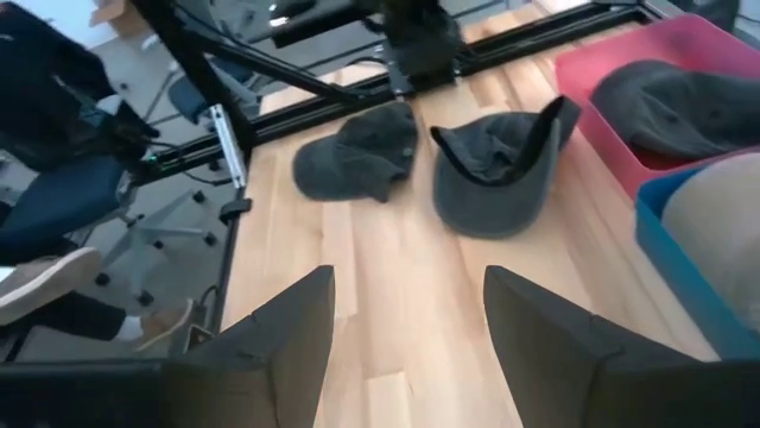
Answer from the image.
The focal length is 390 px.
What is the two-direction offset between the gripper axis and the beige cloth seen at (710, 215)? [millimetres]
298 millimeters right, 67 millimeters down.
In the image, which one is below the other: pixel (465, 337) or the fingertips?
Pixel (465, 337).
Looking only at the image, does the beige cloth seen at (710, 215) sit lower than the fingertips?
No.
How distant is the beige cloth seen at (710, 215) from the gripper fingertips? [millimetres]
385 millimeters.
